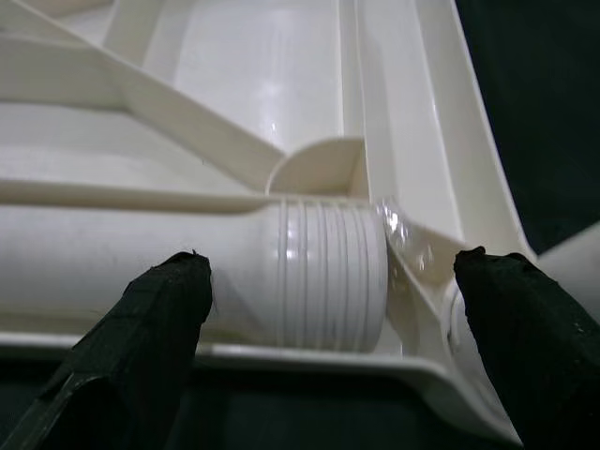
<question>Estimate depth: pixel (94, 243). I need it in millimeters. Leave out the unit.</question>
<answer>110</answer>
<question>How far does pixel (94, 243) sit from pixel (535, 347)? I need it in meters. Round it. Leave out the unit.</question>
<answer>0.11</answer>
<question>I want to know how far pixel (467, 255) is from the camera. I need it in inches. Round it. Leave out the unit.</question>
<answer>4</answer>
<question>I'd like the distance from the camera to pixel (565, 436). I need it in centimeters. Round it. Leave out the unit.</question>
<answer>6</answer>
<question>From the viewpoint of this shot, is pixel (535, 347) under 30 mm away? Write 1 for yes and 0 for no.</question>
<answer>0</answer>
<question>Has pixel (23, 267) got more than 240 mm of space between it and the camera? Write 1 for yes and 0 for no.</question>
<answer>0</answer>
